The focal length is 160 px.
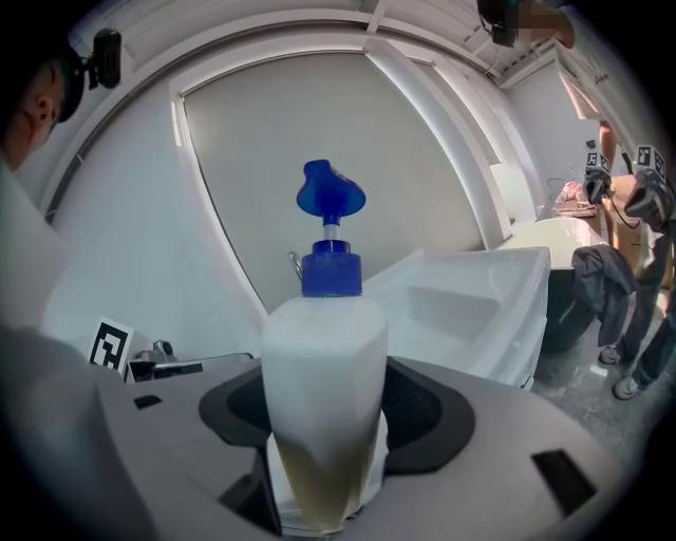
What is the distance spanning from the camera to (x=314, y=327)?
0.223ft

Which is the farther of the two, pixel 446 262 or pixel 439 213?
pixel 439 213

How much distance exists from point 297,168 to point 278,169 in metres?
0.091

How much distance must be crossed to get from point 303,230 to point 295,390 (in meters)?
0.692

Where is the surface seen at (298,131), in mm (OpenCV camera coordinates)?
(-208, -736, 663)

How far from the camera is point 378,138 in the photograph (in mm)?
769

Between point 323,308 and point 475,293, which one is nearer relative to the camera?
point 323,308

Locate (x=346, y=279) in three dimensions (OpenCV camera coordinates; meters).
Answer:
(0.005, 0.004, 0.085)

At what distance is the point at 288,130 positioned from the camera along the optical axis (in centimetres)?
65.2

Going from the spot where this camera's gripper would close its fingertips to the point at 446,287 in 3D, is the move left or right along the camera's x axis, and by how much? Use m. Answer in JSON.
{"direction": "right", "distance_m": 0.309}

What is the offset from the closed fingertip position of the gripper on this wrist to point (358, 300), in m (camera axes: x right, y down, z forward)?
(0.018, -0.038, -0.023)

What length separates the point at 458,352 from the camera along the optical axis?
0.309 metres

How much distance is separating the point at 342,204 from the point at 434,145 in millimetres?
1377

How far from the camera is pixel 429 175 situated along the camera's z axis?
2.826 ft

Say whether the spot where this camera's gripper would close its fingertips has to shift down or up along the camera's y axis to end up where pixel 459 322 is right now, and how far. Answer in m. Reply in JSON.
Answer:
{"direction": "down", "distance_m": 0.077}

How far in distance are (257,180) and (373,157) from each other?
2.030 ft

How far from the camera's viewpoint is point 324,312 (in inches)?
2.90

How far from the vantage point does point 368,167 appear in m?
0.757

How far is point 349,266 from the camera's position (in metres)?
0.087

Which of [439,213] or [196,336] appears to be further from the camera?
[439,213]

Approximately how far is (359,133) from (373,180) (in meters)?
0.312

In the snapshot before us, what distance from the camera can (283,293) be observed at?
0.687 metres

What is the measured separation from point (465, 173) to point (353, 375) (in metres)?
1.476

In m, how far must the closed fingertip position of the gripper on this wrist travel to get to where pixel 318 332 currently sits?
0.049

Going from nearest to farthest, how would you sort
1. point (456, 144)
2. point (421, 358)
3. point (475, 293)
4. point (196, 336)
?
point (475, 293) < point (421, 358) < point (196, 336) < point (456, 144)

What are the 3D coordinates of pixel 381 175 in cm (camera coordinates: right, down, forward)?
(23.8, -52.5, 77.7)

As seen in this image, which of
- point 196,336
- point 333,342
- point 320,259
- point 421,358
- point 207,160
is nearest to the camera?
point 333,342
